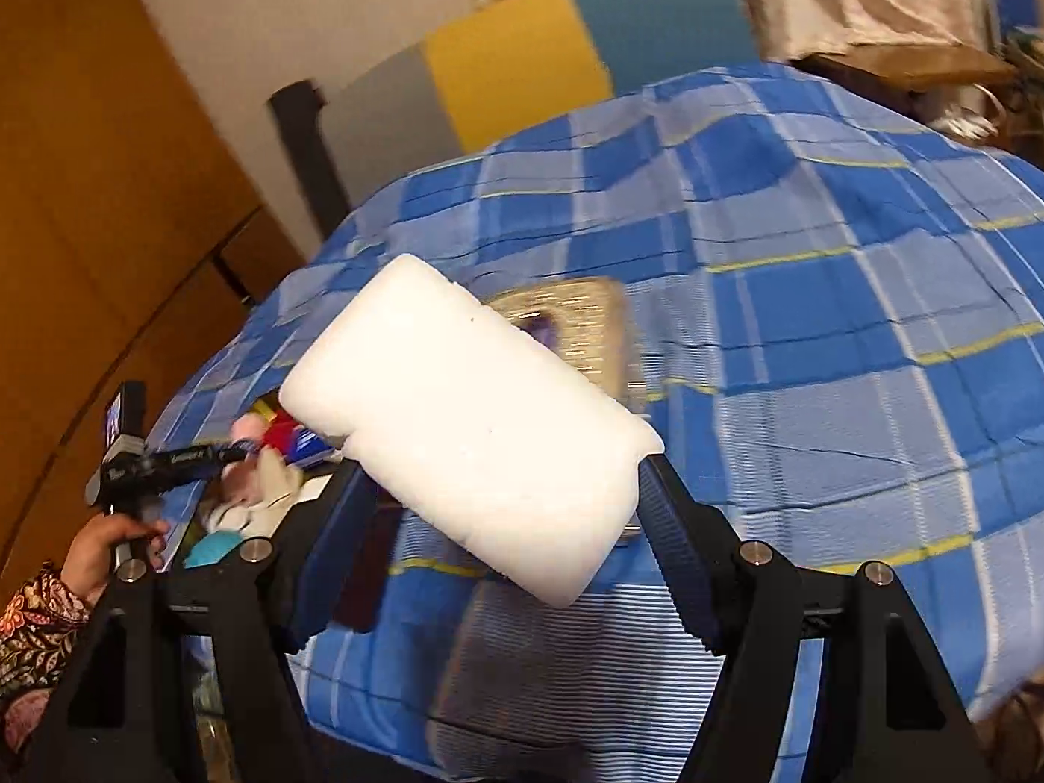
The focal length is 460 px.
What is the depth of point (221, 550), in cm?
32.9
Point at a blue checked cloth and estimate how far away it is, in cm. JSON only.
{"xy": [845, 410], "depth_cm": 25.8}
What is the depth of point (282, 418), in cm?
49.5
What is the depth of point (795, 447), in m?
0.261
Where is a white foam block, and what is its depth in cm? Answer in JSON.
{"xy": [471, 418], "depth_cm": 10.5}
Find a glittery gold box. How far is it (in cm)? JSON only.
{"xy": [576, 320], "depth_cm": 29.7}
